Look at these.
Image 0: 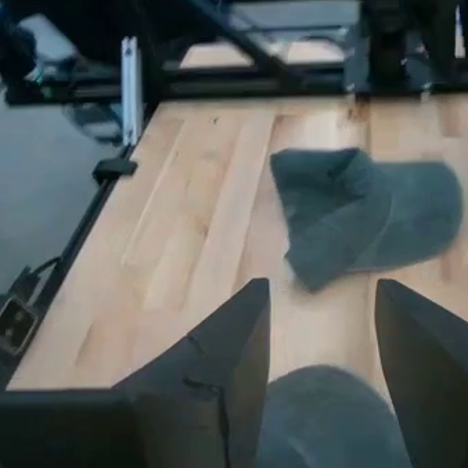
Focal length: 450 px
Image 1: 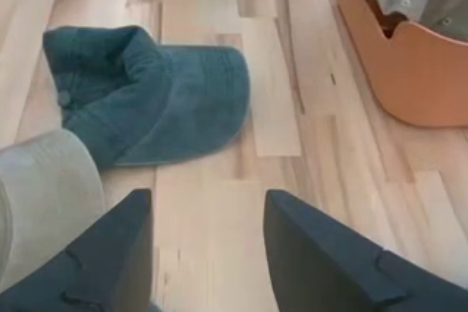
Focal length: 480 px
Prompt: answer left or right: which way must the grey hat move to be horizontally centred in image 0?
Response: Left

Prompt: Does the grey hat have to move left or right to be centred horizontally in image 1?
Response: Right

